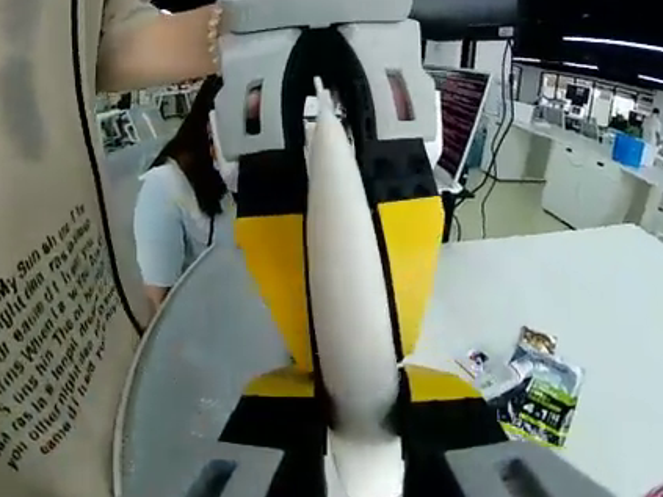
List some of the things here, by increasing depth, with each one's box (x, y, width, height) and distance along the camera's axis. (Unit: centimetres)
- black green snack packet: [498, 350, 85, 98]; 31.9 cm
- black monitor: [425, 67, 66, 115]; 63.1 cm
- blue box: [611, 133, 35, 35]; 203.9 cm
- white cabinet: [542, 143, 91, 86]; 242.9 cm
- white cabinet: [483, 118, 50, 62]; 349.1 cm
- black monitor: [566, 85, 23, 22]; 446.1 cm

